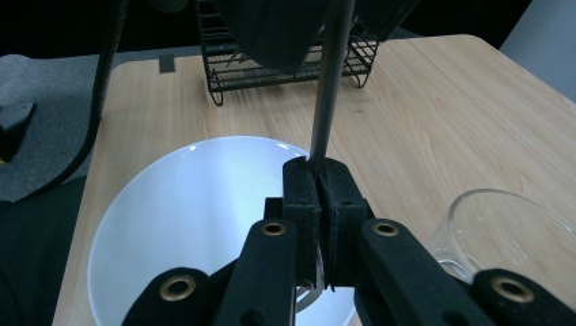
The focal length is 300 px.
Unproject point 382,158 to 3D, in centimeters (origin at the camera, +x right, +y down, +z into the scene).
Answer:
(10.1, -0.5, 31.4)

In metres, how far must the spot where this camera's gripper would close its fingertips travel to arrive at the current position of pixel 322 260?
0.04

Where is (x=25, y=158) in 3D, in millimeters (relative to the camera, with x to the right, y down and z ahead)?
(-989, -17, 1105)

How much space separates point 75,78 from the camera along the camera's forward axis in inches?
57.16

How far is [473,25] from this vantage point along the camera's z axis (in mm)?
1293

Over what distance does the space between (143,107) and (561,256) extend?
0.40 metres

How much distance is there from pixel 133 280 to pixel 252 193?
11.2 centimetres

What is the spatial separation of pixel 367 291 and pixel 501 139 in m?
0.36

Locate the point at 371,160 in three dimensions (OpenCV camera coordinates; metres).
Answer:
(0.089, -0.002, 0.310)

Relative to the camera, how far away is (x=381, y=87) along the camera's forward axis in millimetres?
403

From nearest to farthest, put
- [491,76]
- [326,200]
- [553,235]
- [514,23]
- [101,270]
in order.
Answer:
[326,200]
[553,235]
[101,270]
[491,76]
[514,23]

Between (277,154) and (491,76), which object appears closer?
(277,154)

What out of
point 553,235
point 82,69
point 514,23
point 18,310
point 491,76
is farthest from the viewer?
point 82,69

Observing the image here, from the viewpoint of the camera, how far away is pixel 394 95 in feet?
1.28

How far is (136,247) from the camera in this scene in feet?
0.73

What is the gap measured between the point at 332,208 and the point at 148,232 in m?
0.20

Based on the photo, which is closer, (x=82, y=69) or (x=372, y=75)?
(x=372, y=75)

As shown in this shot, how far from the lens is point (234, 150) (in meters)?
0.28

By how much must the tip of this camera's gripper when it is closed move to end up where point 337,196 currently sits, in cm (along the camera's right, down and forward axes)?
(0.5, 0.3, -2.9)

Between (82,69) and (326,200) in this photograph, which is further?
(82,69)

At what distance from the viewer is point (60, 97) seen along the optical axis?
135.3 centimetres

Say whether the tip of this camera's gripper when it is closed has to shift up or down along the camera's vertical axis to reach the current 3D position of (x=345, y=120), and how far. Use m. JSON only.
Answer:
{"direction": "up", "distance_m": 0.057}

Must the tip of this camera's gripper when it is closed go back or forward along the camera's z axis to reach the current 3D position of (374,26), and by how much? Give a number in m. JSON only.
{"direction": "back", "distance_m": 0.032}

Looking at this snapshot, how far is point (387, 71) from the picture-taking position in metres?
0.43

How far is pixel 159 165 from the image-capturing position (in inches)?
10.33

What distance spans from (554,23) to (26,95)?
2.39 m

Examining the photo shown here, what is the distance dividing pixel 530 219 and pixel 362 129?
0.623ft
